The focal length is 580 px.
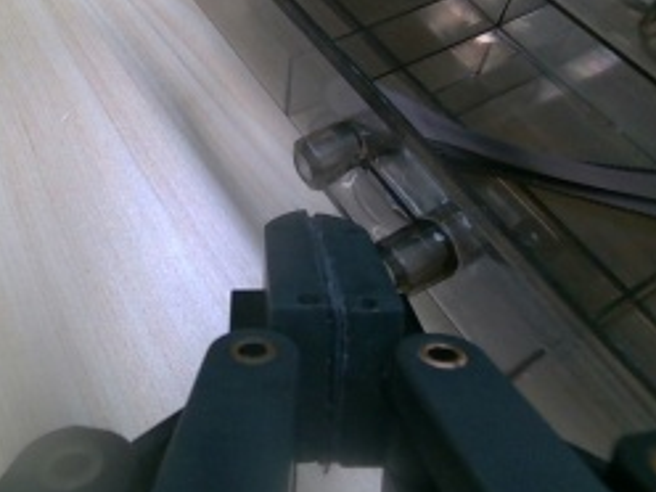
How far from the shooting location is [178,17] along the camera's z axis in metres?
0.198

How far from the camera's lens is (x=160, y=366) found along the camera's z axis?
0.137m

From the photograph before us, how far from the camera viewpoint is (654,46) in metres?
0.085

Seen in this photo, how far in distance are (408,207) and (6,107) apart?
5.53 inches

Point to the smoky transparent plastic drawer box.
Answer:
[548,56]

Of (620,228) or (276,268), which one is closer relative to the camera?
(276,268)

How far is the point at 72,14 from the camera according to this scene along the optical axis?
194mm

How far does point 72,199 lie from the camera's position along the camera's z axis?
157 mm

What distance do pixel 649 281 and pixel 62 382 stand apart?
0.153m

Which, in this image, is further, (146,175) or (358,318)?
(146,175)

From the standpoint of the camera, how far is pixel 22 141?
16.6 centimetres

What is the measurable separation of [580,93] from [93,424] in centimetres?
18.1

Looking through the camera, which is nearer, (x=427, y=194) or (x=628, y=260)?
(x=427, y=194)

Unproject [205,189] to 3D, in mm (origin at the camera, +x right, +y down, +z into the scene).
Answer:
(-36, -16, 163)

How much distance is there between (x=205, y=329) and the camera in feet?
0.470

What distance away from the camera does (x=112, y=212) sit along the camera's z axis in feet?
0.513

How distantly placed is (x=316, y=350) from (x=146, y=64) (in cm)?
14.4

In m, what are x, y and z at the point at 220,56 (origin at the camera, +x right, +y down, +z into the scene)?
(-0.036, -0.064, 0.189)
